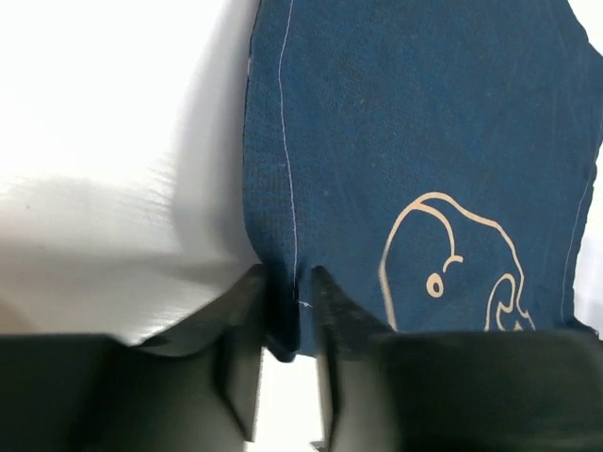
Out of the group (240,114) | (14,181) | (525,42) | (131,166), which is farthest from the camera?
(525,42)

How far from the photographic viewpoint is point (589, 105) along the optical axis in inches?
16.02

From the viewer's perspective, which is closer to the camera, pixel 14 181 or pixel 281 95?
pixel 14 181

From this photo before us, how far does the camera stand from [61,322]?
0.138 meters

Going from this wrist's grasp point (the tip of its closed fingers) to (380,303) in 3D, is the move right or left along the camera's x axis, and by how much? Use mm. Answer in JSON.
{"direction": "right", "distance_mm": 54}

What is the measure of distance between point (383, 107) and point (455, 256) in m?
0.133

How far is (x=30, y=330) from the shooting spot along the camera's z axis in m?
0.132

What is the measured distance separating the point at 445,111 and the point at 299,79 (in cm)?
13.0

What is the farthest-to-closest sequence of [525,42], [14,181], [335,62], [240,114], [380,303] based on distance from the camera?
[525,42]
[380,303]
[335,62]
[240,114]
[14,181]

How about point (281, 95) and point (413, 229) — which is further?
point (413, 229)

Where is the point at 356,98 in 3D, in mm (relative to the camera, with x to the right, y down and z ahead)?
(30, -76, 210)

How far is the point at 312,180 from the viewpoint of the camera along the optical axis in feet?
0.631

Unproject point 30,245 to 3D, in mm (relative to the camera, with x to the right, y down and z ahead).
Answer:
(-98, 5, 130)

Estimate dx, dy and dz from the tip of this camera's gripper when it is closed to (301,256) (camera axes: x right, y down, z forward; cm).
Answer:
(0.5, -0.4, 3.7)

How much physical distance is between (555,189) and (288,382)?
13.64 inches

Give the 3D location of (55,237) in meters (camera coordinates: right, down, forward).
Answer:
(-0.092, 0.002, 0.135)

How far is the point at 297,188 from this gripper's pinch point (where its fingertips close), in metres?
0.051

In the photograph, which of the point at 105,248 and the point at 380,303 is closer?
the point at 105,248

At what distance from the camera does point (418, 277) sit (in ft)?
0.849

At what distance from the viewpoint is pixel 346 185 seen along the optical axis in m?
0.209

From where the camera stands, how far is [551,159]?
1.210ft

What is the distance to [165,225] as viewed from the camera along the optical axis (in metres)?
0.157

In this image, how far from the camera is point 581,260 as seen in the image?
446mm

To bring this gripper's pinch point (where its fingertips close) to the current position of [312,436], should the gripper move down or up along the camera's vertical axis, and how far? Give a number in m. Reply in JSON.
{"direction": "down", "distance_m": 0.105}

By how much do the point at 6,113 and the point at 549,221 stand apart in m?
0.440

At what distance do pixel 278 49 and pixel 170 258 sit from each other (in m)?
0.108

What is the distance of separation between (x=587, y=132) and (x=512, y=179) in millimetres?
169
